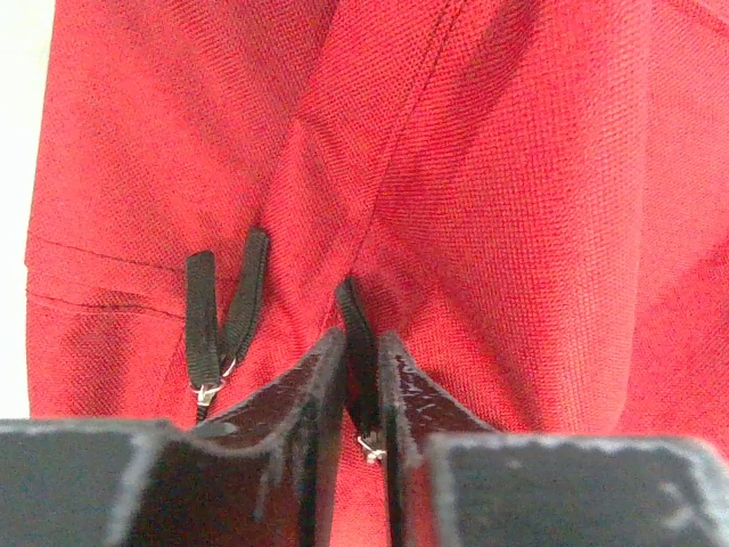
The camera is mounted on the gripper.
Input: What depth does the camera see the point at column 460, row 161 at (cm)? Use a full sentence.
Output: From where the picture was taken, the point at column 460, row 161 is about 11.8 cm away.
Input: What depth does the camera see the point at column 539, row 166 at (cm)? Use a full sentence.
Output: From where the picture was taken, the point at column 539, row 166 is about 10.6 cm away.
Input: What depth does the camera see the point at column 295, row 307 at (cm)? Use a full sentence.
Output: From where the picture was taken, the point at column 295, row 307 is about 16.2 cm away.
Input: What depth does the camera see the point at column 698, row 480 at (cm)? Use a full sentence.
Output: From where the picture was taken, the point at column 698, row 480 is about 3.2 cm away.
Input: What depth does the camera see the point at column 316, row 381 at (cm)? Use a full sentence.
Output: From where the picture was taken, the point at column 316, row 381 is about 9.8 cm away.
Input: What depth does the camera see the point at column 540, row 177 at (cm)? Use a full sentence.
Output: From where the picture was taken, the point at column 540, row 177 is about 10.7 cm away.
